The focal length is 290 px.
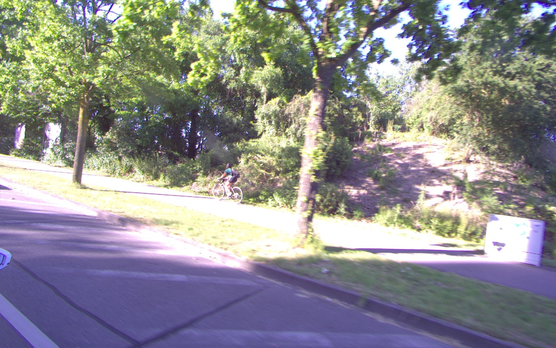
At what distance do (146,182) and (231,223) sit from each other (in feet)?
35.1

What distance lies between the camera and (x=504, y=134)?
12.9 meters

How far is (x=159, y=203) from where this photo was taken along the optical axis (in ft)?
34.0

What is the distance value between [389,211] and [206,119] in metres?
15.1

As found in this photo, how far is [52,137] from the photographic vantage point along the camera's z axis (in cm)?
2748

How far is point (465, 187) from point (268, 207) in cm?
917

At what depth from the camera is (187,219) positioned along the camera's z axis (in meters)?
8.07

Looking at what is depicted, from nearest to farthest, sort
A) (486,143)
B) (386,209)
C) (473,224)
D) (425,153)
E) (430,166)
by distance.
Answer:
(473,224)
(386,209)
(486,143)
(430,166)
(425,153)

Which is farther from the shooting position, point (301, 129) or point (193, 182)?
point (301, 129)

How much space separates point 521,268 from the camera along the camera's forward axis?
6.93 m

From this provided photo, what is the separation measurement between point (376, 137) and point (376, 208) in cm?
775

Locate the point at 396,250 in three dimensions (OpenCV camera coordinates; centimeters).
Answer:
(291, 164, 706)

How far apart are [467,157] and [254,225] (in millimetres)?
13642

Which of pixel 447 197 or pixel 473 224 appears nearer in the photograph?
pixel 473 224

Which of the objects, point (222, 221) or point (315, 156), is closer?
point (315, 156)

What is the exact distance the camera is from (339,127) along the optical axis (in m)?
18.1

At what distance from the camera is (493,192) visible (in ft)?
42.0

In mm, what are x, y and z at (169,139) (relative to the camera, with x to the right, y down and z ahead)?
(-8827, -3259, 22906)

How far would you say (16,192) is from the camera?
940 cm

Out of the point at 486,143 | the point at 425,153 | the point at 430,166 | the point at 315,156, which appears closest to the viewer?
the point at 315,156

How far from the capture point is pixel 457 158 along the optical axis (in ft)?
51.3

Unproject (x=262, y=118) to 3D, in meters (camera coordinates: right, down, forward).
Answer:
(-1.09, -3.87, 18.18)

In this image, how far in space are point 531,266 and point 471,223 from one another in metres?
3.41
